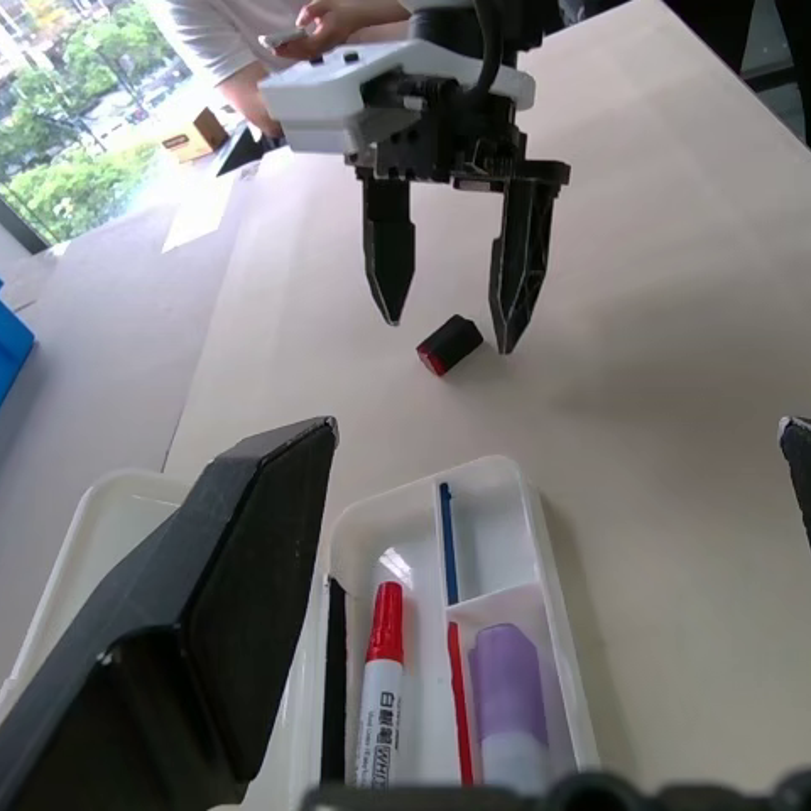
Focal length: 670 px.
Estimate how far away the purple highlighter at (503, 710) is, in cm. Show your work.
Real span ≈ 2.1 cm
Opposite edges: (474, 714), (543, 707)
Span in the image = sqrt((543 - 474)^2 + (714 - 707)^2) = 69 px
Depth = focal length * real span / span in the image = 670 * 2.1 / 69 = 20.4 cm
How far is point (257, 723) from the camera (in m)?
0.08
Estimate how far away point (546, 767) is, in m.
0.19
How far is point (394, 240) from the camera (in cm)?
32.2
